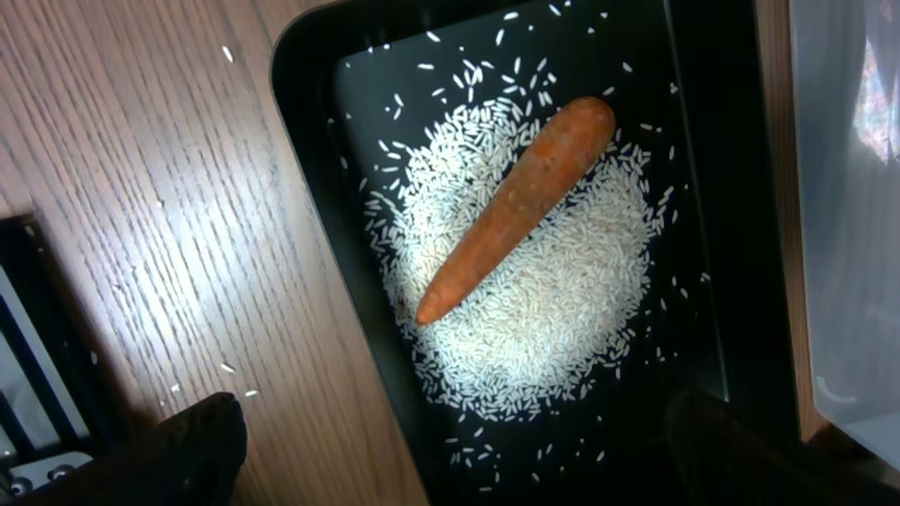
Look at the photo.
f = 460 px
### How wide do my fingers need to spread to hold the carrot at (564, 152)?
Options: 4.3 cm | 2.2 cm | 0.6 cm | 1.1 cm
2.2 cm

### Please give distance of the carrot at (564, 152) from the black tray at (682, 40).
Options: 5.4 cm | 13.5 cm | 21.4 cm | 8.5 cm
8.5 cm

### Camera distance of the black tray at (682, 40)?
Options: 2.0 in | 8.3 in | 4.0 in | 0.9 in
8.3 in

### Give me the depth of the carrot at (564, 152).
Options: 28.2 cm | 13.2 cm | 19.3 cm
19.3 cm

